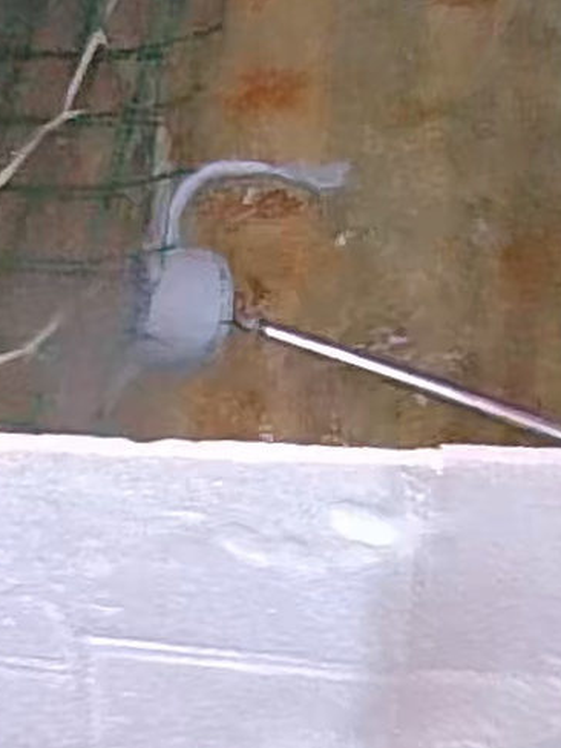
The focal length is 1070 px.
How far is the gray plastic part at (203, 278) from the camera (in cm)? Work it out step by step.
Endpoints: (305, 165), (153, 361)
Real size ~ 16.8 cm
Size in the image = sqrt((305 - 153)**2 + (361 - 165)**2) = 248 px
Depth = focal length * real size / size in the image = 1070 * 16.8 / 248 = 72.5 cm
